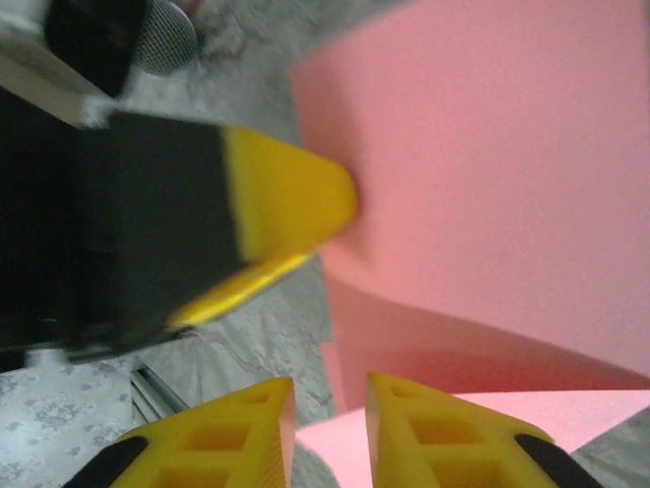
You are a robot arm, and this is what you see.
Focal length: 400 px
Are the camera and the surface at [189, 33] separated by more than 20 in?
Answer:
nope
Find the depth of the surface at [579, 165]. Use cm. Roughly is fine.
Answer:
9
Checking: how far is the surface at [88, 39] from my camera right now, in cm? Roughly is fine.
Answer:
12
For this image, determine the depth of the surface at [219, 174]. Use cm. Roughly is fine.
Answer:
10
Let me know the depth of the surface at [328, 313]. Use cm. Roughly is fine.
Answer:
18
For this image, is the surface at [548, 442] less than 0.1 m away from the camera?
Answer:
yep
